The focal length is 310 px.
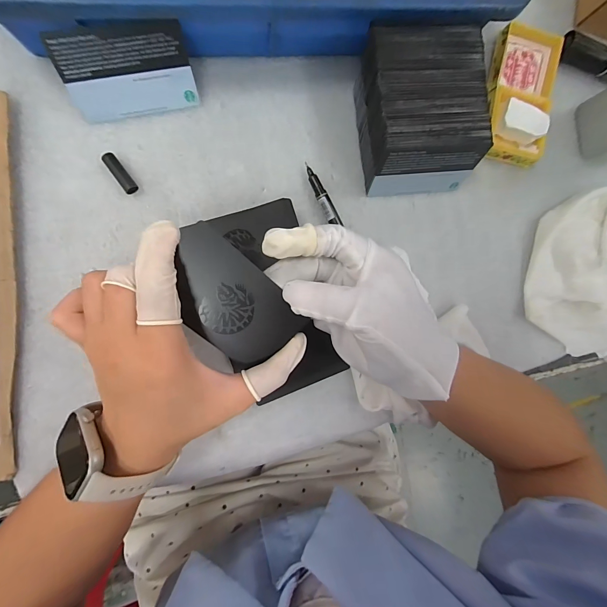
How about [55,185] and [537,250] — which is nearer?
[55,185]

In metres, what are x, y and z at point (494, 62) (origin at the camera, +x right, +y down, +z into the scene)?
(0.169, -0.214, 0.279)

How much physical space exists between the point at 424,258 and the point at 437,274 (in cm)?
2.0

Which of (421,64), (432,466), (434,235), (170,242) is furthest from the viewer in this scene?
(432,466)

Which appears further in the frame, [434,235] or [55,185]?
[434,235]

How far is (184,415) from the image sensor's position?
0.573 feet

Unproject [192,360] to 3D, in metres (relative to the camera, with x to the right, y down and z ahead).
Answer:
(-0.060, 0.030, 0.169)

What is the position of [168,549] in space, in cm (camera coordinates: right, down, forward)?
(-15.9, 29.1, 37.3)

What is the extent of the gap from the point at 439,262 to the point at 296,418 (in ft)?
0.626

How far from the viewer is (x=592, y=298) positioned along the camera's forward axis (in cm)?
29.0

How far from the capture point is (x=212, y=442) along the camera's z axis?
26.1 cm

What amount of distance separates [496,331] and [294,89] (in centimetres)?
28.1

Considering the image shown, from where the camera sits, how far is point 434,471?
1.149 meters

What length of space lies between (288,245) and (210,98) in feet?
0.525

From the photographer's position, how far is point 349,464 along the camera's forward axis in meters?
0.423

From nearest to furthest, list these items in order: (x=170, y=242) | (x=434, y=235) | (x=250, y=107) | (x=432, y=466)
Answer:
(x=170, y=242), (x=250, y=107), (x=434, y=235), (x=432, y=466)

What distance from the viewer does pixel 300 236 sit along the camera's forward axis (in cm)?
18.3

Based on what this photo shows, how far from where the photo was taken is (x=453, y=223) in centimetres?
28.8

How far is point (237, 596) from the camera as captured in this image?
21.8 centimetres

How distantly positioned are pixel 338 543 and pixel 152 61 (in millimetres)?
372

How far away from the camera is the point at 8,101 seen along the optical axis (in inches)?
8.76

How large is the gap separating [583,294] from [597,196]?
0.090m
